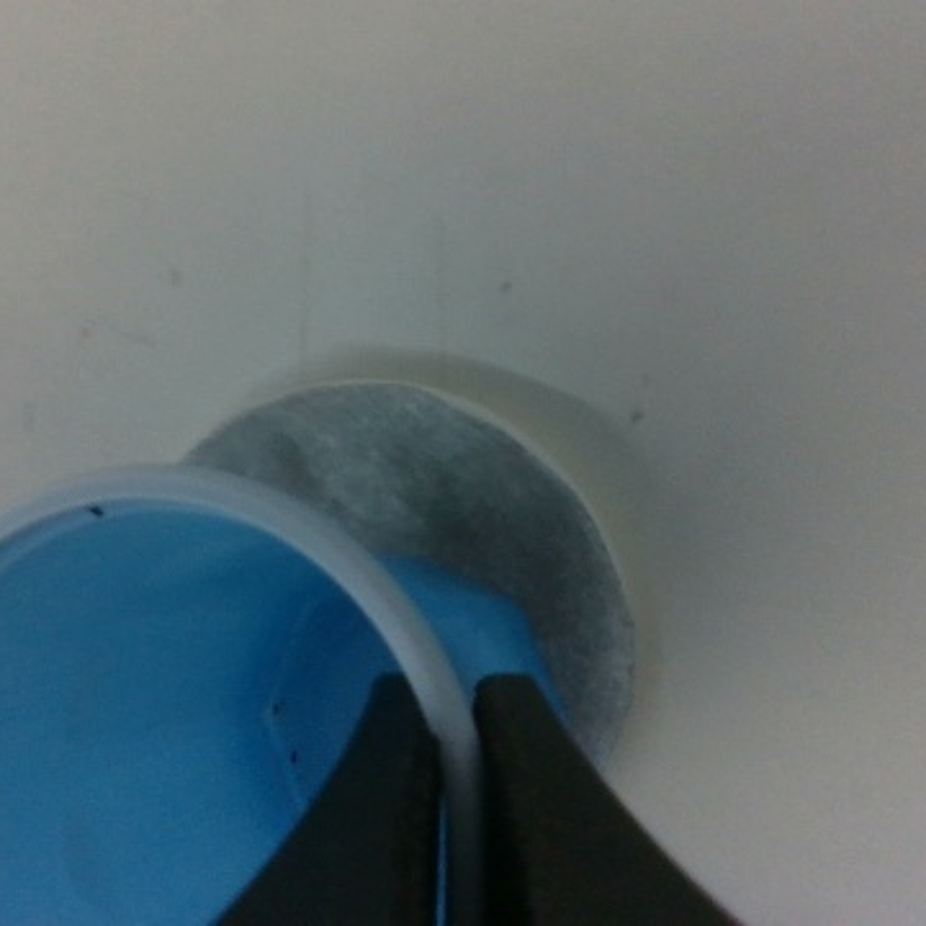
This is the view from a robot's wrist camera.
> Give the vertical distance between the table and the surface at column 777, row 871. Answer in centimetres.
It's 0.0 cm up.
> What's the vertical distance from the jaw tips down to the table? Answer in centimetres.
The drop is 7.3 cm.
